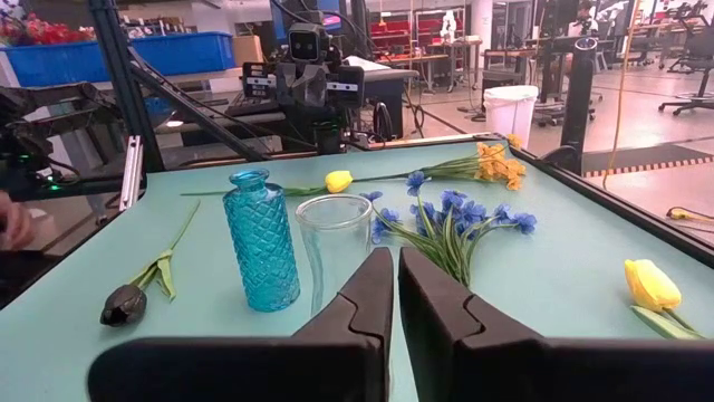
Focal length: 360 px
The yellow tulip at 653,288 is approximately 0.031m in width.
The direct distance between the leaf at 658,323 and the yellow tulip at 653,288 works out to 0.033m.
